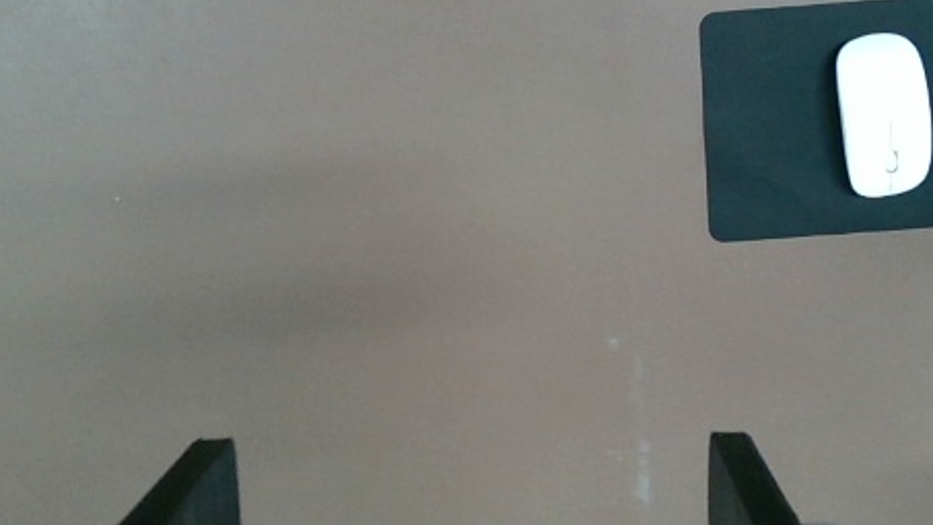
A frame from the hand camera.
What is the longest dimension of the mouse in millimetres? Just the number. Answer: 110
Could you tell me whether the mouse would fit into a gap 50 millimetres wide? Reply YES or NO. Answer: NO
